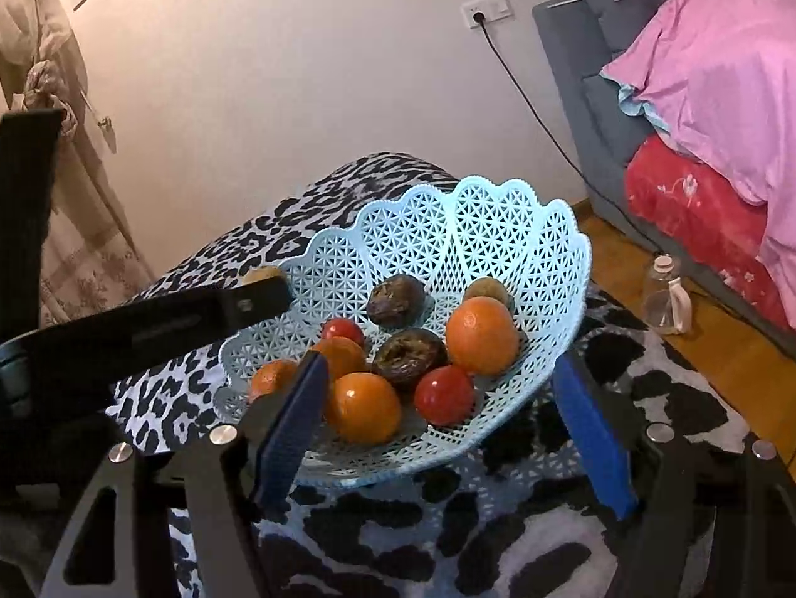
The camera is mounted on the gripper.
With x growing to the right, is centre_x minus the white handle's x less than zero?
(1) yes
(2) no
1
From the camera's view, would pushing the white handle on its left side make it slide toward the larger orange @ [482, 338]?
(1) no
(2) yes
1
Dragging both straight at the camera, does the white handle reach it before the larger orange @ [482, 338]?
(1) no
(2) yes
1
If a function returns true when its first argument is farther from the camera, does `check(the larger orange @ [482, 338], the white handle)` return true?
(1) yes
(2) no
2
